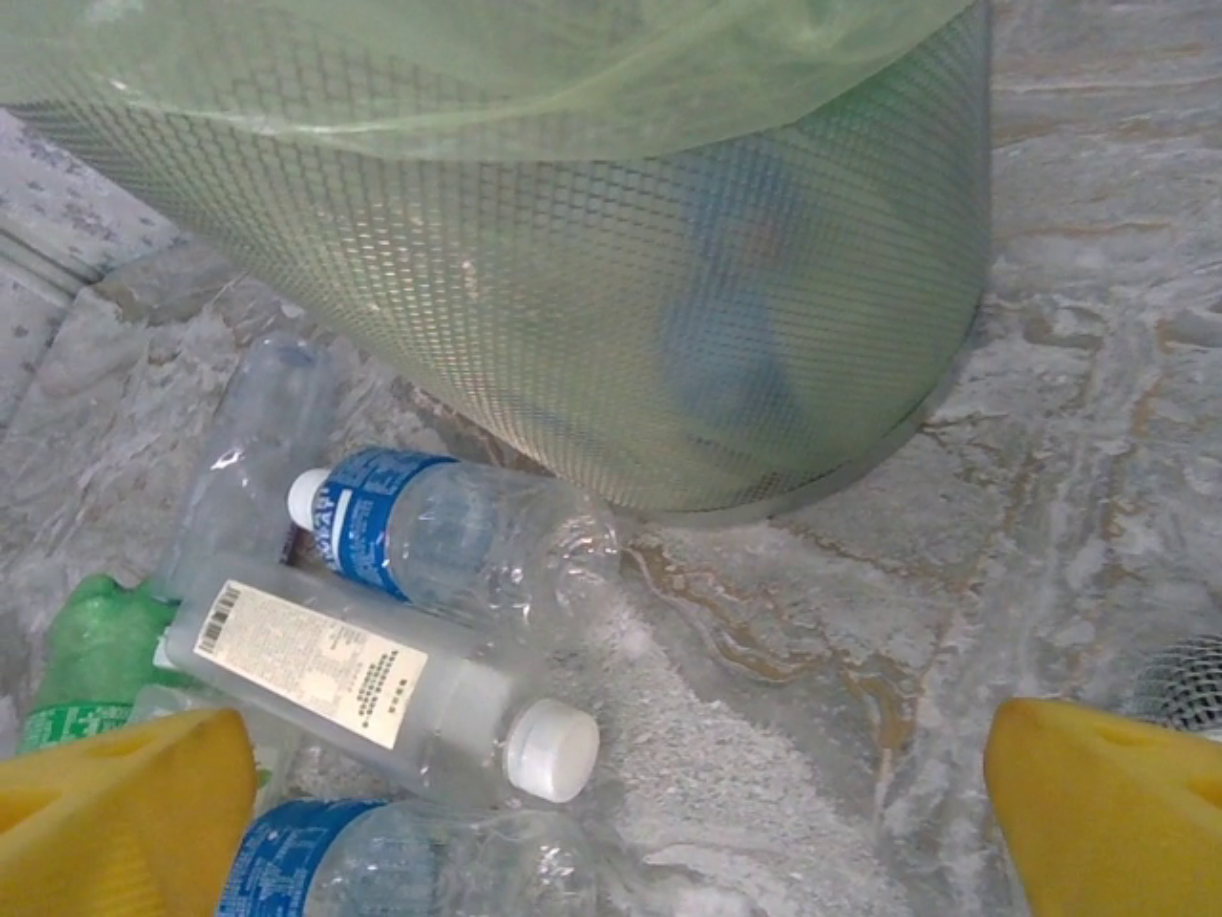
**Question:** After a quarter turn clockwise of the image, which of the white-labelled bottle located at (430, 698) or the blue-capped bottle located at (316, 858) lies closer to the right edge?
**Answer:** The white-labelled bottle

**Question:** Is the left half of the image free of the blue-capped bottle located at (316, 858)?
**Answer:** No

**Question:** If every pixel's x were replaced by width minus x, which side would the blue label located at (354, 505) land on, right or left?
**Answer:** Right

